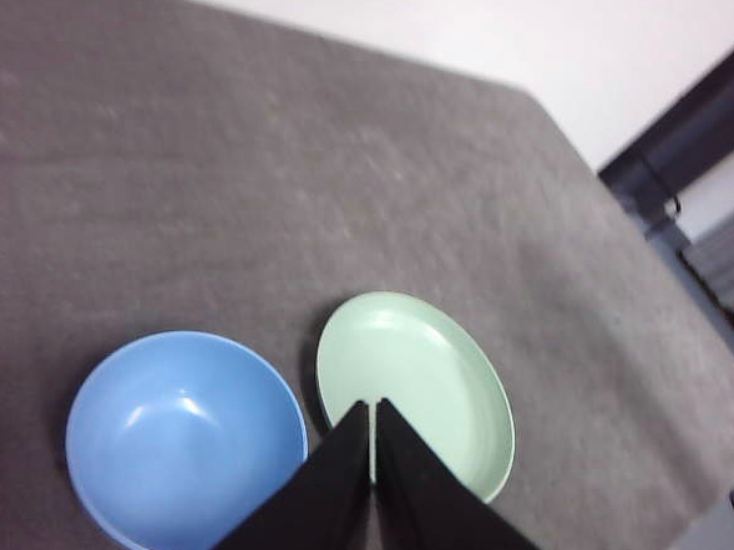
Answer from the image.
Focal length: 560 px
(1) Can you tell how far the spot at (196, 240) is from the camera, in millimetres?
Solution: 479 mm
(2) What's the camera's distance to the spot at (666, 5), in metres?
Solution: 1.171 m
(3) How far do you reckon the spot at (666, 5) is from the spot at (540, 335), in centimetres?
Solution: 90.3 cm
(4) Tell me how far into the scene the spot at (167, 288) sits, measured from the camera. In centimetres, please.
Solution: 43.8 cm
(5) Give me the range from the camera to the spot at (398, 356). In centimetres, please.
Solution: 51.7 cm
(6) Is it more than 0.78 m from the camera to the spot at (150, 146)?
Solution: no
